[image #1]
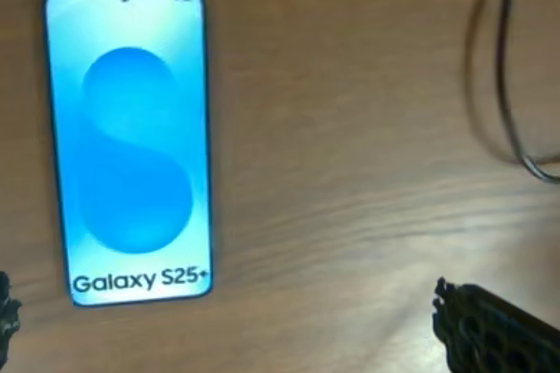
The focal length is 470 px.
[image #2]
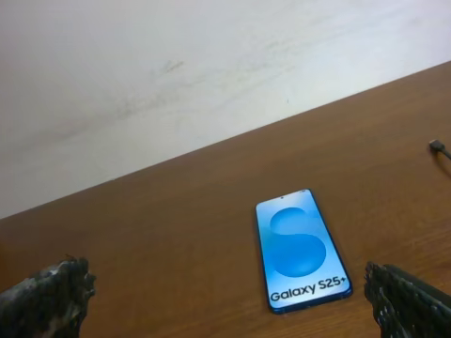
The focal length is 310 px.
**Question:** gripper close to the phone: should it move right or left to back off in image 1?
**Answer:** right

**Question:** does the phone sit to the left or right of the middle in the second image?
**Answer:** right

